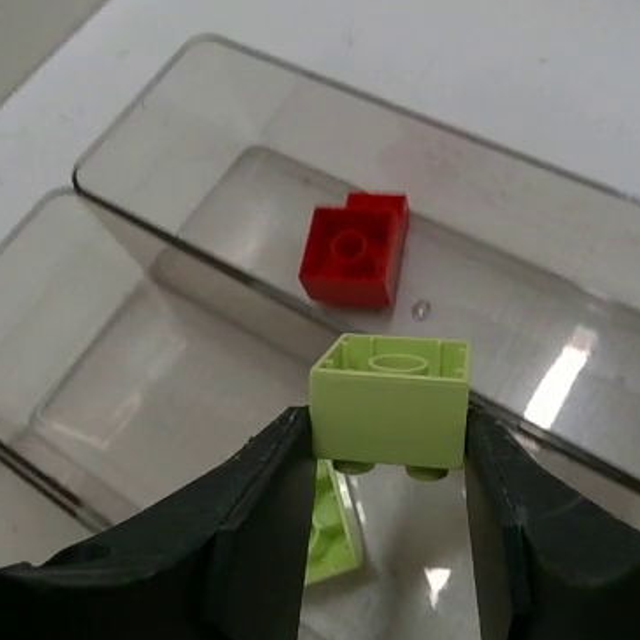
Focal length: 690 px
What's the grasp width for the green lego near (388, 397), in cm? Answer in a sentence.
The width across the green lego near (388, 397) works out to 3.0 centimeters.
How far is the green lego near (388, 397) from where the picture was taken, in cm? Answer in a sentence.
The green lego near (388, 397) is at a depth of 13.3 centimeters.
